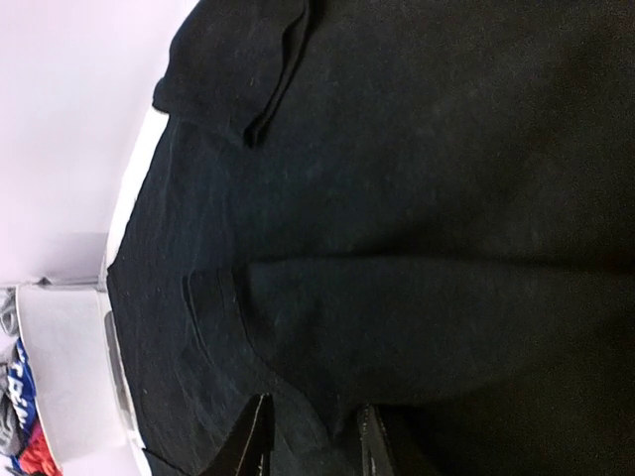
In the depth comparison of the point at x=543, y=87 and the point at x=29, y=74, the closer one is the point at x=543, y=87.
The estimated depth of the point at x=478, y=328 from the camera is 3in.
The distance from the point at x=478, y=328 to the point at x=29, y=74 is 15in.
Of the point at x=364, y=348 and the point at x=531, y=376, the one with the larger depth is the point at x=364, y=348.
The camera sees the point at x=356, y=349 at a depth of 4in.
The Euclidean distance from the point at x=356, y=349 to the point at x=543, y=87 measures 3in.
In the real scene, the point at x=531, y=376 and the point at x=364, y=348 are separated by 2in, point to point.
The range from the camera to the point at x=233, y=442 is 3in.
